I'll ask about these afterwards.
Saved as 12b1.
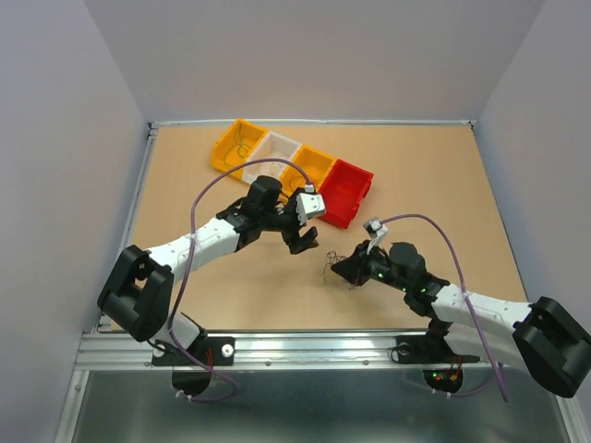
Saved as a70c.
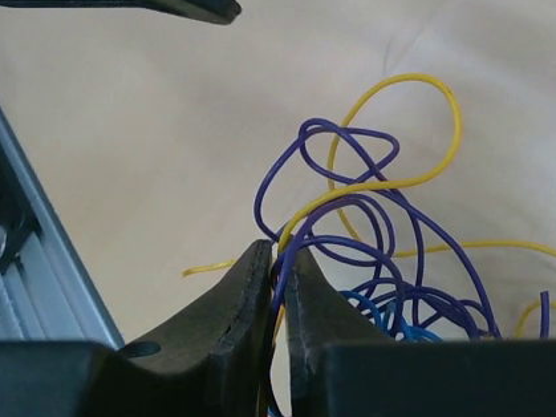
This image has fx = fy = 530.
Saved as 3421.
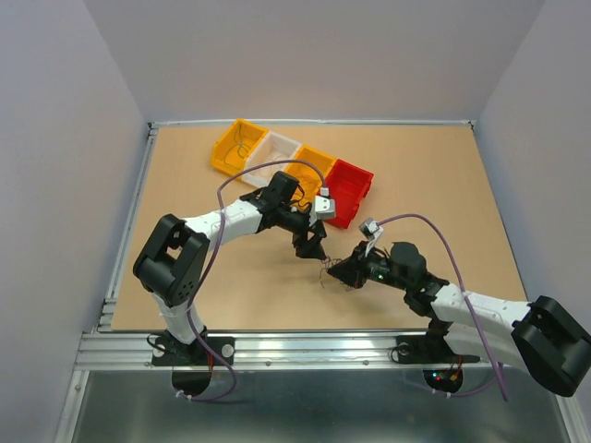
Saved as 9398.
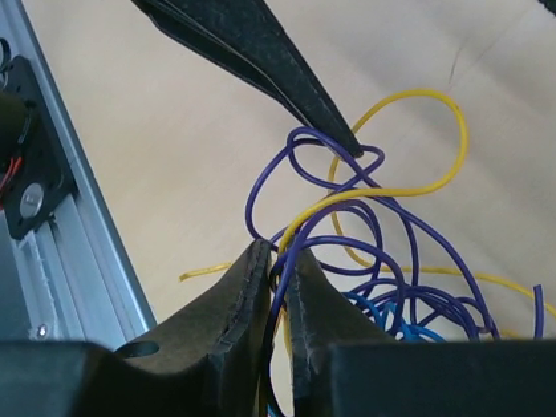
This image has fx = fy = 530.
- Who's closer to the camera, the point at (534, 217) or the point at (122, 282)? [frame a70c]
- the point at (534, 217)
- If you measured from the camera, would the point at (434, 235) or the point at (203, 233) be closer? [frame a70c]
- the point at (434, 235)
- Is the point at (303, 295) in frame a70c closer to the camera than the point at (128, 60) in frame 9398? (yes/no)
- yes
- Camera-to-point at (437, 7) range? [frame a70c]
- about 235 mm
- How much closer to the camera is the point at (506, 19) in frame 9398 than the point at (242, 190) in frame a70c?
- 52 mm
